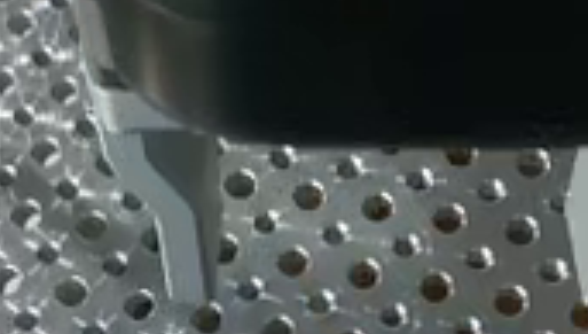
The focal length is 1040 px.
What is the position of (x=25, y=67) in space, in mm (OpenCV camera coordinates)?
(-82, -30, 324)

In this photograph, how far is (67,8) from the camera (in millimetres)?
330

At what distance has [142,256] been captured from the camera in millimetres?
295

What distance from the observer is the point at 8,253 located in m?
0.302

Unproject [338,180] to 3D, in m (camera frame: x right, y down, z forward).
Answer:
(0.013, 0.004, 0.295)

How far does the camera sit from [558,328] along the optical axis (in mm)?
271

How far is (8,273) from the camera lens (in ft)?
0.989

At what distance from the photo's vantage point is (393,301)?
0.919 feet

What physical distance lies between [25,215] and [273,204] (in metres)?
0.074

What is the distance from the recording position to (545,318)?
0.272m

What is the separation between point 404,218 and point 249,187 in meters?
0.047

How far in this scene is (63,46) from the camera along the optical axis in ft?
1.066

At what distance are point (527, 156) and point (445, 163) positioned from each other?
2.3 cm

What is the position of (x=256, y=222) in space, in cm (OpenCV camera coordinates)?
(-1.1, 1.6, 29.5)

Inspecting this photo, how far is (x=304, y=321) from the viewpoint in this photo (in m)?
0.282
